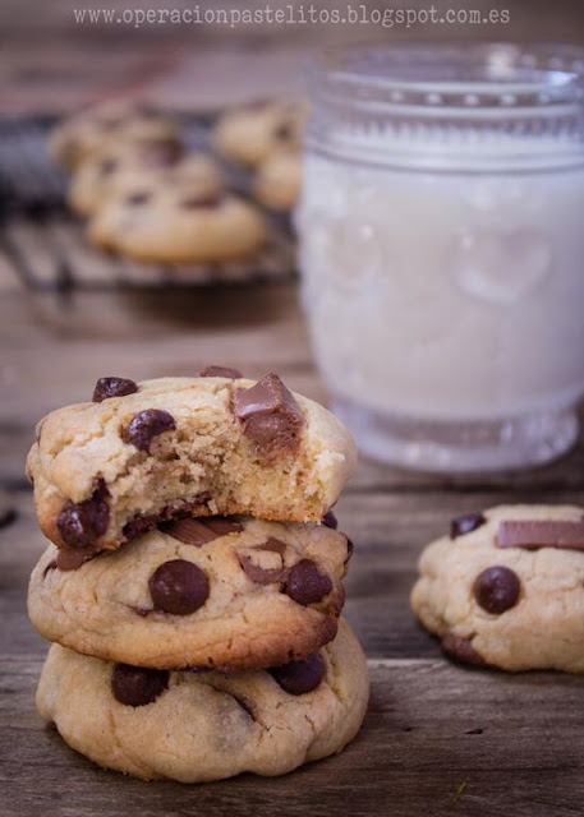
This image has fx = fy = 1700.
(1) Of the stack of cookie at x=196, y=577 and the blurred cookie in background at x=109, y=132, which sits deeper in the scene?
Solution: Of the stack of cookie at x=196, y=577 and the blurred cookie in background at x=109, y=132, the one farther from the camera is the blurred cookie in background.
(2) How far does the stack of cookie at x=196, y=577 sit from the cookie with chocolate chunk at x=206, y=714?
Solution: The estimated distance from the stack of cookie at x=196, y=577 to the cookie with chocolate chunk at x=206, y=714 is 29 mm.
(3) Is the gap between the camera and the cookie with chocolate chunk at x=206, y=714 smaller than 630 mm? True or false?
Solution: true
